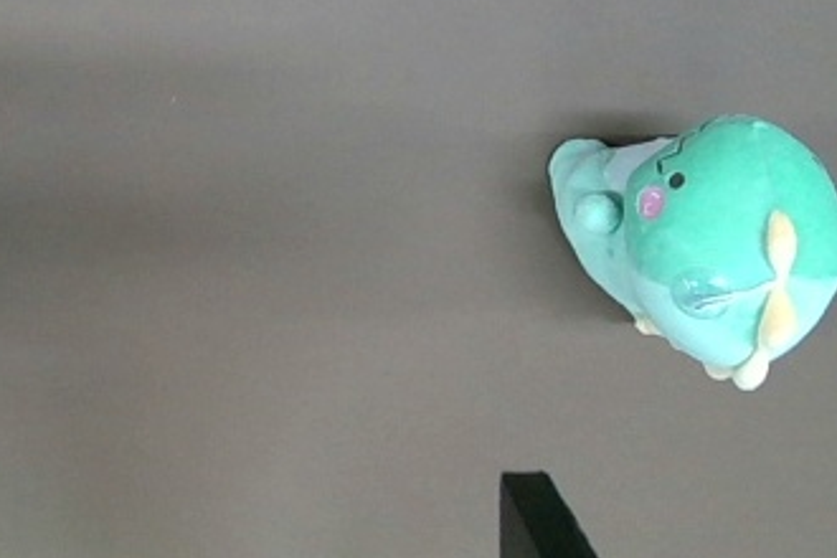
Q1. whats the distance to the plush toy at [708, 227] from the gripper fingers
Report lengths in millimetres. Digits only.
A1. 361

